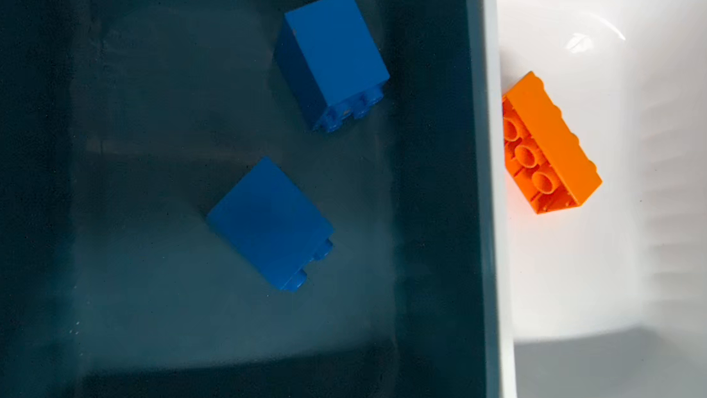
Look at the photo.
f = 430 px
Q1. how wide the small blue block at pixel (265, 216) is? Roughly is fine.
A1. Around 4 centimetres across.

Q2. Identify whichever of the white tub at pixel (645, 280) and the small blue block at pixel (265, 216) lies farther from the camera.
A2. The white tub is the farther one.

